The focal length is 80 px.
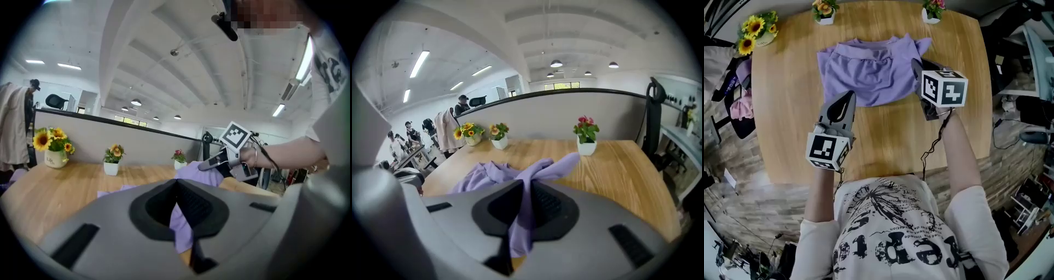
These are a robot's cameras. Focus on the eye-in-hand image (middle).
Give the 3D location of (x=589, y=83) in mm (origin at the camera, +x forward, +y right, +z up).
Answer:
(4128, 4264, 3743)

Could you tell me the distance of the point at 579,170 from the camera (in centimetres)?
24.9

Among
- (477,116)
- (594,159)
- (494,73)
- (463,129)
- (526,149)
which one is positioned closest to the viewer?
(594,159)

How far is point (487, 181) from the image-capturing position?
0.250m

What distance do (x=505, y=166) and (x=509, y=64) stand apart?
3.185 m

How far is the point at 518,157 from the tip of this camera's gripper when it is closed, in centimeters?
27.4

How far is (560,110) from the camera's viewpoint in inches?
18.74

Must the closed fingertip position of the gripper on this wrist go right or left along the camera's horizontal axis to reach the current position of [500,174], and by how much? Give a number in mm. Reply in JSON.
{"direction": "left", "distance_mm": 87}

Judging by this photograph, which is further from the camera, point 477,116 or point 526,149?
point 477,116

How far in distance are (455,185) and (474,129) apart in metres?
0.407

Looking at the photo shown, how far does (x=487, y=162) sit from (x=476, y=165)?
0.054 metres

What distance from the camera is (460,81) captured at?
145.51 inches

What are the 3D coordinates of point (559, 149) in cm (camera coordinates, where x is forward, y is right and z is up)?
(36.9, 15.8, -4.8)

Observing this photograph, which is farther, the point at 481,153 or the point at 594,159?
the point at 481,153

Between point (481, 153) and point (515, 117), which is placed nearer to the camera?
point (481, 153)

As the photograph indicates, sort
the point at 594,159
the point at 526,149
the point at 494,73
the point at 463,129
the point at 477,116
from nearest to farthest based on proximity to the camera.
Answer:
the point at 594,159 → the point at 526,149 → the point at 463,129 → the point at 477,116 → the point at 494,73

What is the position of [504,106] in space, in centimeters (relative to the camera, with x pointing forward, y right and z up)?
(52.5, -14.5, 21.8)

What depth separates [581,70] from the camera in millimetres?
3854

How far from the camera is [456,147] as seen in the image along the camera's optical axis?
2.903ft

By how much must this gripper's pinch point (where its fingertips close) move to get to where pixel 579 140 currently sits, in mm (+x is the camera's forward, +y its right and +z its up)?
(166, 205, 50)

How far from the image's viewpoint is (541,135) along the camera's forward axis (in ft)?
1.881

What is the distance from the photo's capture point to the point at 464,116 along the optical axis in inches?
24.02

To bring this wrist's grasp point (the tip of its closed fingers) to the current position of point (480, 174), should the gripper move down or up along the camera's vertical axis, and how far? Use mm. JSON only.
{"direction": "down", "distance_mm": 83}

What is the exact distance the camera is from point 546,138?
576 mm

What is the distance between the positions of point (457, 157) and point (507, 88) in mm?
4956

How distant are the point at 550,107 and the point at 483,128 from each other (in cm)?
53.0

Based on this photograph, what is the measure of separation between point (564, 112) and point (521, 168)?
16.51 inches
